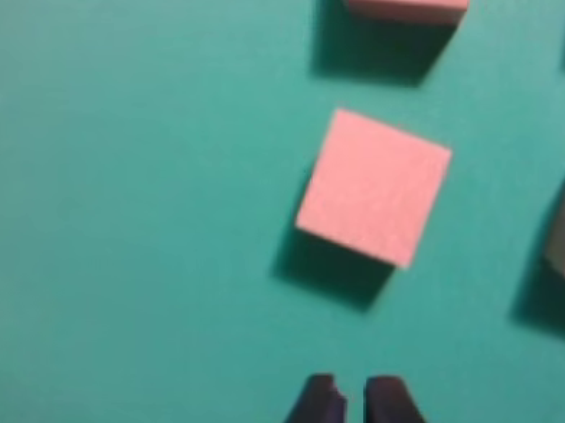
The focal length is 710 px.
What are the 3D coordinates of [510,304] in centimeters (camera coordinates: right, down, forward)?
(6.5, 2.6, 19.5)

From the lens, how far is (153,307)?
0.211 m

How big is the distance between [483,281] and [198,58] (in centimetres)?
10.2

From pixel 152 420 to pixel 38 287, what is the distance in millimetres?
51

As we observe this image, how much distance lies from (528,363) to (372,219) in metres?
0.069

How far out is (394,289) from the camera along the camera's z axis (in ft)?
0.656

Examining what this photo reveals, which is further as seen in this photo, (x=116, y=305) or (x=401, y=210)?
(x=116, y=305)

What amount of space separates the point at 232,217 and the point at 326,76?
0.158 ft

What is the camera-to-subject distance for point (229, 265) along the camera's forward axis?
206mm

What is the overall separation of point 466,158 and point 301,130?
4.7 cm

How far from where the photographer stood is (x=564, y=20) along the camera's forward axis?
184mm

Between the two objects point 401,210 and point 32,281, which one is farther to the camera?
point 32,281

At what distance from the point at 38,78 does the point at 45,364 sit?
0.273 feet

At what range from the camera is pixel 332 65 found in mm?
196

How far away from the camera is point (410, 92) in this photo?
0.193 meters

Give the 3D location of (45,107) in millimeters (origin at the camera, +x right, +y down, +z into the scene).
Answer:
(-66, -30, 210)

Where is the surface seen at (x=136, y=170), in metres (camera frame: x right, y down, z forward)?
(-0.041, -0.012, 0.207)

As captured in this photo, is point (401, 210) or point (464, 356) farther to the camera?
point (464, 356)

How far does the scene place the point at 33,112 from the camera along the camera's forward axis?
210mm

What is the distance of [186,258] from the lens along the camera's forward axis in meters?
0.208

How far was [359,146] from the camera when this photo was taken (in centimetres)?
16.8
